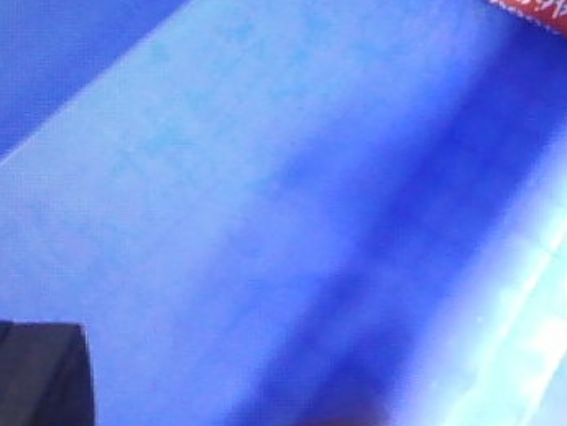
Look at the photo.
Checking: how far is the bin floor at (253,153) from my camera right now? Answer: 12.8 in
the depth at pixel (275,316)? Answer: 11.7 in
Estimate the camera's range to pixel (32,214). Answer: 11.9 in
Taking depth into account, what's the distance between the bin floor at (253,153) and pixel (89,259)? Answer: 2.9 in
Taking 30 in as the threshold, is pixel (257,35) beyond it from the camera? Yes or no? Answer: No
